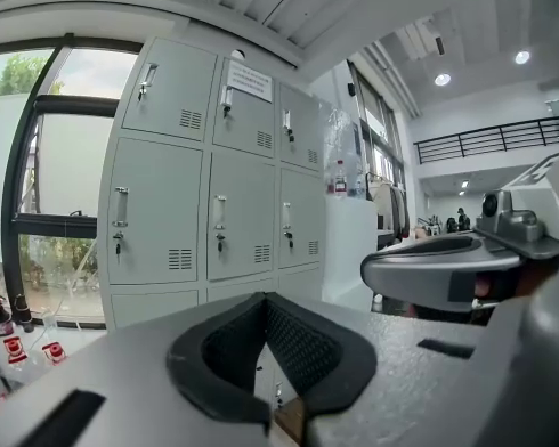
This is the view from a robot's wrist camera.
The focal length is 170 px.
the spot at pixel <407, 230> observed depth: 96.0 inches
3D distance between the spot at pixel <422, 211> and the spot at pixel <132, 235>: 274.5 inches
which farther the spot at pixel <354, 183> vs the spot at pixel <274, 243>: the spot at pixel <354, 183>
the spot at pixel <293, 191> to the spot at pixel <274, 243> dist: 9.6 inches
